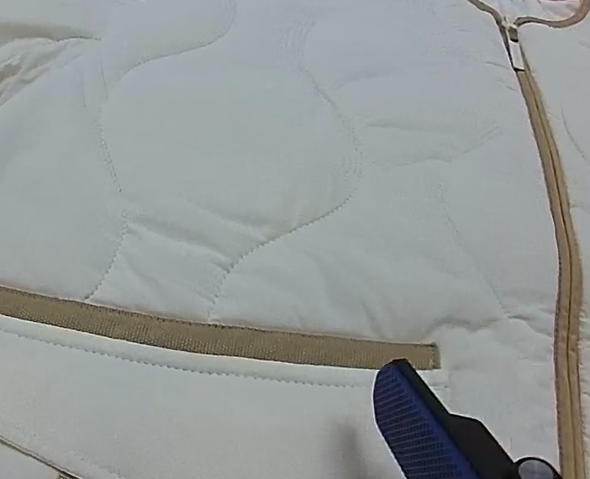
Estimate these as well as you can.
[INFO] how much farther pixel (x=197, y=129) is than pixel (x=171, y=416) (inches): 2.4
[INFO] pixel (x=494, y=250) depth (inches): 7.1
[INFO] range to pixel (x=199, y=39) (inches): 8.9
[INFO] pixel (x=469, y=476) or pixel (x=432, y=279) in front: pixel (x=469, y=476)
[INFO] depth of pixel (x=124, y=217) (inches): 6.5
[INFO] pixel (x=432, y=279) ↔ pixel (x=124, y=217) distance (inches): 4.1
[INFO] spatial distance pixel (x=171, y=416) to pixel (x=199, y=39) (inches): 6.7
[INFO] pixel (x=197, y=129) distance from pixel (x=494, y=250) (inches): 4.7
